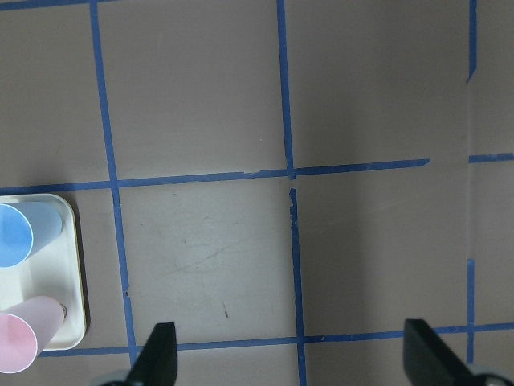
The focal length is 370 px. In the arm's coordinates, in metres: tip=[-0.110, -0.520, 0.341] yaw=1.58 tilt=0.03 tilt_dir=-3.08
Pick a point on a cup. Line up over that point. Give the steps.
Cup: pixel (29, 325)
Where the gripper would land: (270, 215)
Error right in the picture ≈ -0.291 m
Error up in the picture ≈ -0.114 m
Picture right, in the arm's axes = (cos(yaw), sin(yaw)) = (cos(1.58), sin(1.58)) = (-0.009, 1.000)
Picture up, in the arm's axes = (-sin(yaw), cos(yaw)) = (-1.000, -0.009)
Move = error right × picture right + error up × picture up = -0.291 × (-0.009, 1.000) + (-0.114) × (-1.000, -0.009) = (0.117, -0.290) m
New position = tip + move = (-0.110, -0.520) + (0.117, -0.290) = (0.007, -0.810) m
Distance to move = √(0.117² + (-0.290)²) = 0.313 m
Lined up before moving (within 0.02 m)? 0.313 ≥ 0.02, so no
